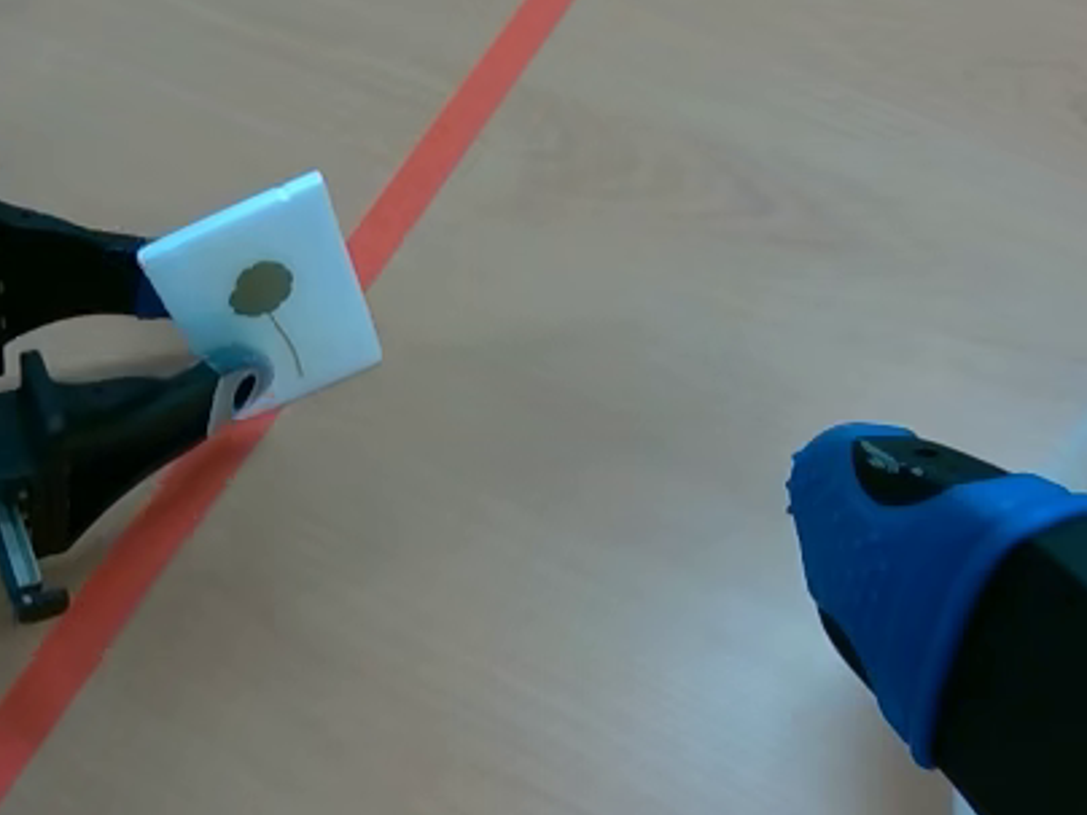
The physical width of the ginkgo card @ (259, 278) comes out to 5.6 centimeters.
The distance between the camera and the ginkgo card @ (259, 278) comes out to 31.8 centimeters.
